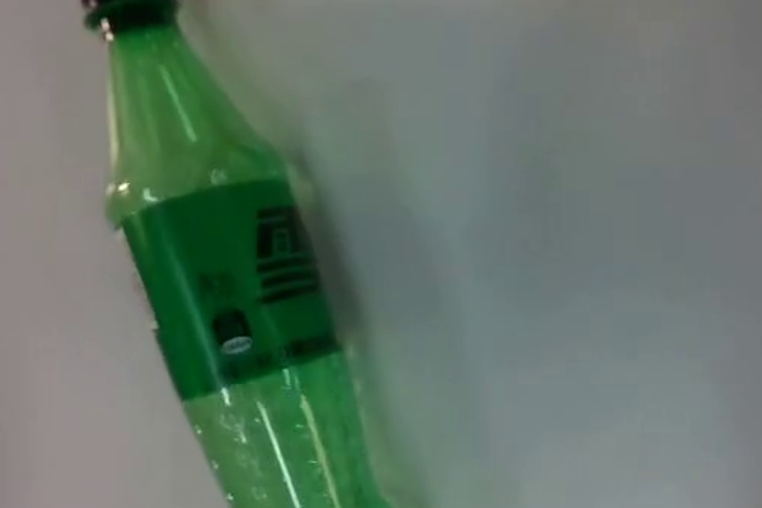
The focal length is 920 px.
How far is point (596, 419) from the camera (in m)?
0.323
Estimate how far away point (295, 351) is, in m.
0.290
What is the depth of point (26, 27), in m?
0.353
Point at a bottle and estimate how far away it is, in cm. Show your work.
Pixel: (201, 206)
Endpoints: (154, 322), (316, 266)
Span in the image = √((316 − 154)² + (322 − 266)²) = 171 px
True span ≈ 5.4 cm
Depth = focal length × true span / span in the image = 920 × 5.4 / 171 = 29.1 cm
